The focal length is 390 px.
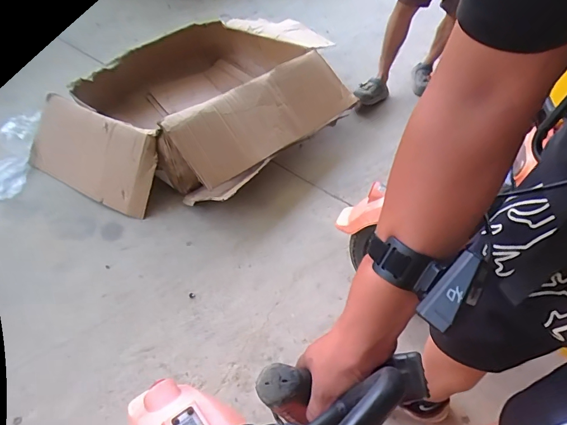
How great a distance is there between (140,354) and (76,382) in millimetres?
158

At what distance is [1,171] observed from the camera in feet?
4.272

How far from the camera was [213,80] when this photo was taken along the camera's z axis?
1.585 metres

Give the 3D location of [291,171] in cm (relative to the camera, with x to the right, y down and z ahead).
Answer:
(3.0, -14.9, 141.4)

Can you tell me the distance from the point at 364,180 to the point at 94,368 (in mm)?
1082

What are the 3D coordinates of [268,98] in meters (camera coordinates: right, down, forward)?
(-0.053, -0.391, 1.324)

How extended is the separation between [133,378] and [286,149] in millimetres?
852

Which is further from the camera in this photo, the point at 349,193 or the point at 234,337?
the point at 349,193

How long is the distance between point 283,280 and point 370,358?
848 millimetres

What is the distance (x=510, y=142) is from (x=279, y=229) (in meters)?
1.025

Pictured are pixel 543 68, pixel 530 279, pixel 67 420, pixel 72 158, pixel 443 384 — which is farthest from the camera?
pixel 72 158

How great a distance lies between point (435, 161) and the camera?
0.315 meters

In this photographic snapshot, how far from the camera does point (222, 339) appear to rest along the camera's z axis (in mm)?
1077

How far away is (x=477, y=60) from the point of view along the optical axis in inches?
11.23

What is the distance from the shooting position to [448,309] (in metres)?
0.319

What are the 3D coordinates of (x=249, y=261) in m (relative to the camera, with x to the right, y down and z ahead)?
(-0.108, 0.157, 1.225)

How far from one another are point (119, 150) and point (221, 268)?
1.643 feet

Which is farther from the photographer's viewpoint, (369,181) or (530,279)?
(369,181)

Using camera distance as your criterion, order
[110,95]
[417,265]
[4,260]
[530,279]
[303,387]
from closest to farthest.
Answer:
[417,265], [303,387], [530,279], [4,260], [110,95]

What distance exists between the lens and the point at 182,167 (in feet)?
4.054

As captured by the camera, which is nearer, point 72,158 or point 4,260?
point 4,260

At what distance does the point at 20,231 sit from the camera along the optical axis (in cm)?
115.9

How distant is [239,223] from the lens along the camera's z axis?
4.171 ft
